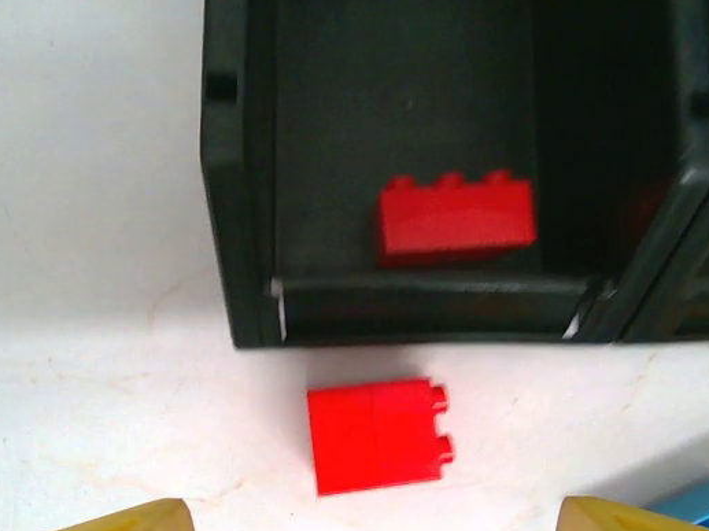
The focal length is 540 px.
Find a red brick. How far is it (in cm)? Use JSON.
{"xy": [377, 434], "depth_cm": 16.1}
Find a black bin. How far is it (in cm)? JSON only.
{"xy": [239, 203], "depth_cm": 12.3}
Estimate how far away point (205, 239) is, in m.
0.19
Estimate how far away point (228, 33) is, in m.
0.12
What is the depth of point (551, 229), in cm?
19.3
